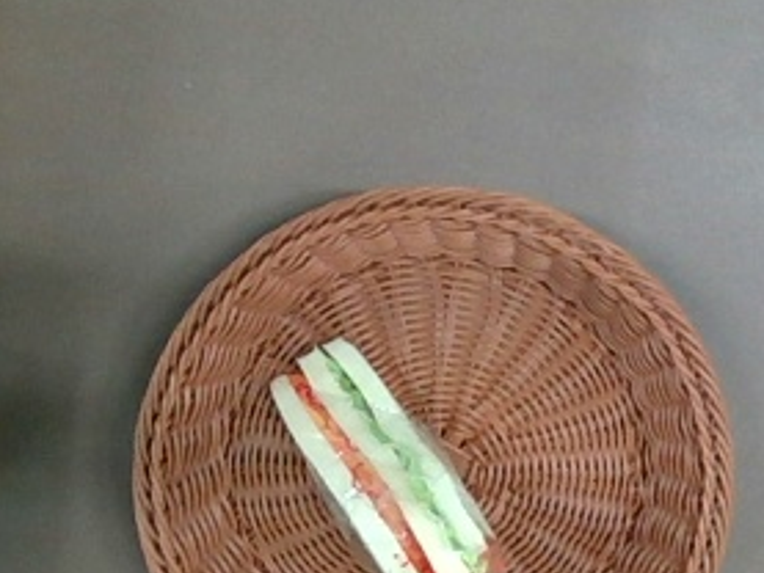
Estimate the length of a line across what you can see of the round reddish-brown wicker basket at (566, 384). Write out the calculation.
Real size ≈ 29.0 cm
Opposite edges: (136, 475), (732, 475)
Size in pixels = 732 − 136 = 596 px
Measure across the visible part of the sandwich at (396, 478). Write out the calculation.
Real size ≈ 5.5 cm
Opposite edges: (339, 518), (439, 449)
Size in pixels = √((439 − 339)² + (518 − 449)²) = 121 px
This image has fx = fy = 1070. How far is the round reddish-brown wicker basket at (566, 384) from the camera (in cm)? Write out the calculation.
Depth = focal length × real size / size in pixels = 1070 × 29.0 / 596 = 52.1 cm
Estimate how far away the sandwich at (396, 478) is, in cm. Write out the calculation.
Depth = focal length × real size / size in pixels = 1070 × 5.5 / 121 = 48.6 cm
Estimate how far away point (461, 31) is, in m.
0.549
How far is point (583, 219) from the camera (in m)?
0.564
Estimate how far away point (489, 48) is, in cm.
55.1
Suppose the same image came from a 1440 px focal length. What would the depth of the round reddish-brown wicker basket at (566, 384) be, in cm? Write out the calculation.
Depth = focal length × real size / size in pixels = 1440 × 29.0 / 596 = 70.1 cm
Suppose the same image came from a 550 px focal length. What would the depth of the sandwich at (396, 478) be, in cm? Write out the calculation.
Depth = focal length × real size / size in pixels = 550 × 5.5 / 121 = 25.0 cm
